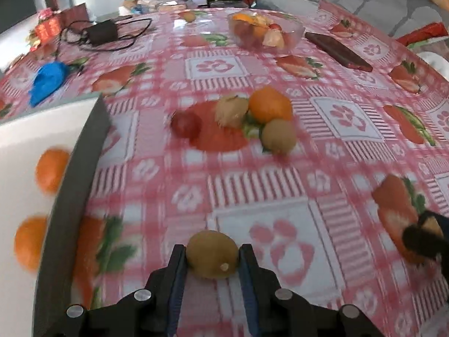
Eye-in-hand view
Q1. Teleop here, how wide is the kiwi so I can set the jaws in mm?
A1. 26

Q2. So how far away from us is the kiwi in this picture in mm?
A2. 106

